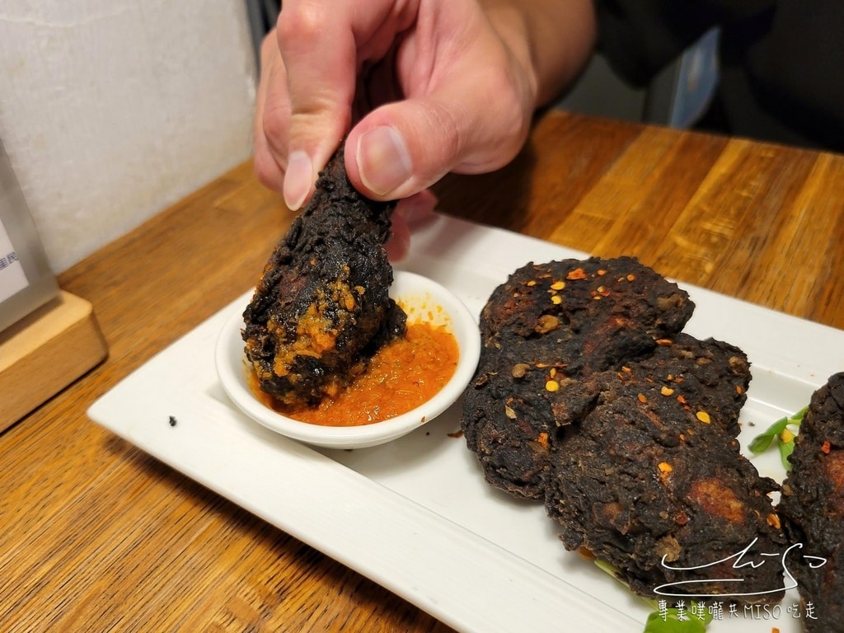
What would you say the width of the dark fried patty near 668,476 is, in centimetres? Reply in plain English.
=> A grasp on the dark fried patty near 668,476 requires a jaw opening of about 6.6 centimetres.
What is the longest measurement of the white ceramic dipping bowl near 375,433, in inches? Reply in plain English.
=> Taking its longest dimension, the white ceramic dipping bowl near 375,433 measures about 3.2 inches.
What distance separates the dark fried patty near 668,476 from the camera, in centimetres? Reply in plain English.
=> The dark fried patty near 668,476 lies at roughly 25.3 centimetres from the camera.
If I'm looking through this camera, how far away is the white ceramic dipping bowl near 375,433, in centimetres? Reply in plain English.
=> The estimated depth of the white ceramic dipping bowl near 375,433 from the camera is 29.0 centimetres.
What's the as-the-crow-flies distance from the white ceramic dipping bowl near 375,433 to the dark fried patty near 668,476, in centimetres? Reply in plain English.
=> The dark fried patty near 668,476 lies at a distance from the white ceramic dipping bowl near 375,433 of about 8.9 centimetres.
